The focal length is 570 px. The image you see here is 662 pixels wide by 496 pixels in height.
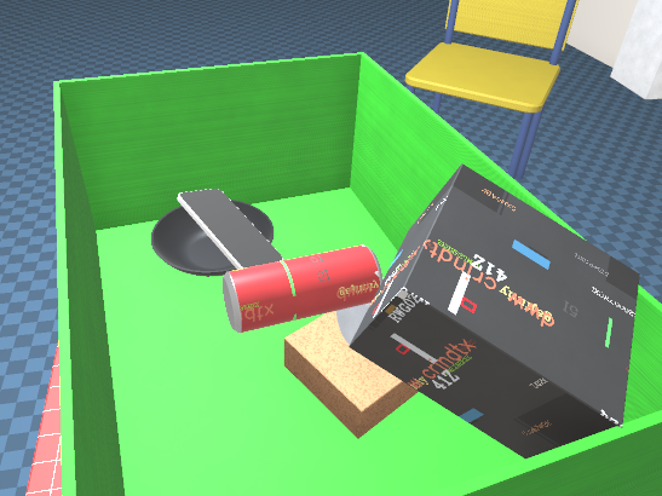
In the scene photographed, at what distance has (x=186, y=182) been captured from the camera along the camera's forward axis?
801mm

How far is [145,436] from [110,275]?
0.823ft

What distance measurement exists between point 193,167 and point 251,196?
0.104 metres

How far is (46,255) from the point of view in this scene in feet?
5.755

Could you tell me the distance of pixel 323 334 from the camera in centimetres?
60.4

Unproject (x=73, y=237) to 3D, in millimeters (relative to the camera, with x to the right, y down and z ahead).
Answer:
(-223, -9, 488)

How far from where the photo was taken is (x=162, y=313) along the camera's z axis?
2.219ft

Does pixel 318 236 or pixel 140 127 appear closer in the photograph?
pixel 140 127

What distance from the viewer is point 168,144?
757mm

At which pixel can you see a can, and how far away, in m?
[300, 287], 0.474 m

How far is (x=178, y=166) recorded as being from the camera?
2.564 feet

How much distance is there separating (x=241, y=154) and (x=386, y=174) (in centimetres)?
20.8

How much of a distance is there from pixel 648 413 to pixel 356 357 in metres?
0.258

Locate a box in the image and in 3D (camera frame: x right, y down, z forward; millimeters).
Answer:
(505, 319), at (103, 43, 341)

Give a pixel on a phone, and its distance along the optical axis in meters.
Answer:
(229,228), 0.708 meters

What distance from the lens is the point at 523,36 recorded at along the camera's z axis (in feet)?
6.521

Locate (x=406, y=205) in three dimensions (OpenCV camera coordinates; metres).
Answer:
(0.097, -0.056, 0.743)

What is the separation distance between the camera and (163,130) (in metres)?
0.742
